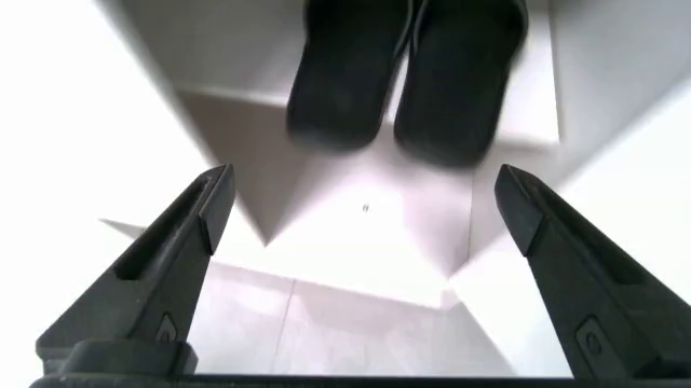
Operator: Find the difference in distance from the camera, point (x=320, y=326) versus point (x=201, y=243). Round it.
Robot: 40 cm
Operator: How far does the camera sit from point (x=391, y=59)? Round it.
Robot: 25 cm
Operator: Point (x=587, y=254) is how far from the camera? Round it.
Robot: 8 cm
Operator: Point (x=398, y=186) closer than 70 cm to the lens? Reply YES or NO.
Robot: YES
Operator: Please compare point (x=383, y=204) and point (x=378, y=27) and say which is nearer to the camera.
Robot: point (x=378, y=27)
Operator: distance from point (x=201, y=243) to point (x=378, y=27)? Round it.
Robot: 21 cm
